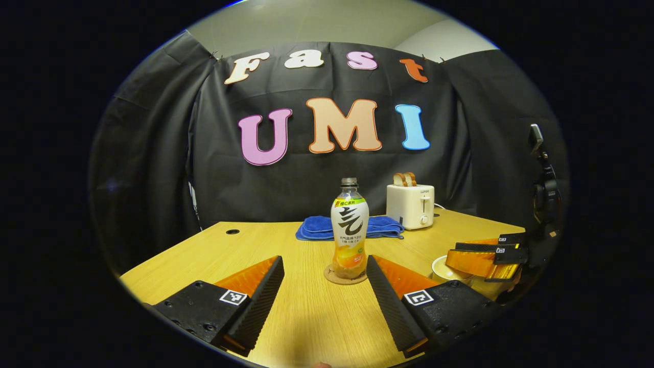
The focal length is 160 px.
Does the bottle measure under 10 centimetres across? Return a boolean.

true

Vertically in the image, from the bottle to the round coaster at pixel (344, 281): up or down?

down

